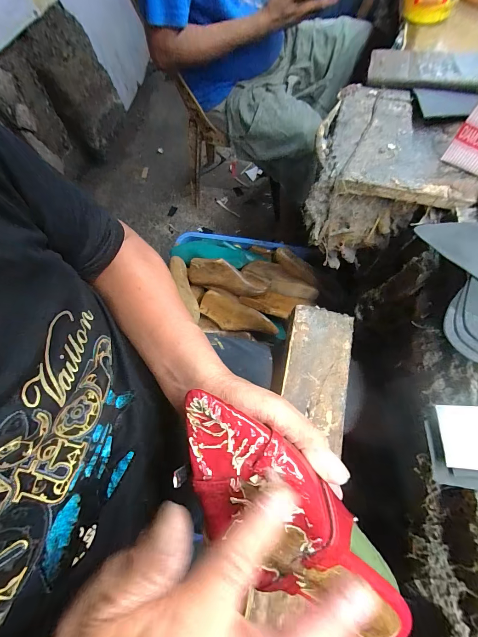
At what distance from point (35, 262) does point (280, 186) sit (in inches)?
31.16

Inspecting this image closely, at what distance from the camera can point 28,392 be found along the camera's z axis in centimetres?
20.4

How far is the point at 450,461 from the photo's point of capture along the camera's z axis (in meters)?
0.255

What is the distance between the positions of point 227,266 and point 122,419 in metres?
0.541

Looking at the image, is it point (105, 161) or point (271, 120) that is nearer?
point (271, 120)

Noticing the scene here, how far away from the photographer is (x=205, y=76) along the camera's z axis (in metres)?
0.743

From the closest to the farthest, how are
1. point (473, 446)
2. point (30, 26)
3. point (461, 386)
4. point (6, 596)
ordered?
point (6, 596), point (473, 446), point (461, 386), point (30, 26)

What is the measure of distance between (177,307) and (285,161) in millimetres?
671

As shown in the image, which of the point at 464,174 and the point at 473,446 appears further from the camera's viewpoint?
the point at 464,174

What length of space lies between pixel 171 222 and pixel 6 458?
48.32 inches

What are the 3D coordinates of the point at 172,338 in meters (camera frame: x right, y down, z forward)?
(-0.066, 0.018, 0.287)

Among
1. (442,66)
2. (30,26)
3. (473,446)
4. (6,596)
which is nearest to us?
(6,596)

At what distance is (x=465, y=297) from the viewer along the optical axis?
0.304 meters

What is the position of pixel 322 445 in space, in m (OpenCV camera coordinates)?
(0.062, 0.093, 0.227)

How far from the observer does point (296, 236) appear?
1139 mm

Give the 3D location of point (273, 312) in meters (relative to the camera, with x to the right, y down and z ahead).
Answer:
(0.086, -0.020, 0.738)

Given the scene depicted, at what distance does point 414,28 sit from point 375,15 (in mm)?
551

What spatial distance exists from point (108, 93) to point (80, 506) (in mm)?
1755

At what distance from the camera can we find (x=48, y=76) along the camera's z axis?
1133mm

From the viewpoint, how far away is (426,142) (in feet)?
1.363

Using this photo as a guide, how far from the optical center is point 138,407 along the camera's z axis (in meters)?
0.310

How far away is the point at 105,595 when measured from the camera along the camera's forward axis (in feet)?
0.525

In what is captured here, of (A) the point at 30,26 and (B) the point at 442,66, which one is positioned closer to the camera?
(B) the point at 442,66
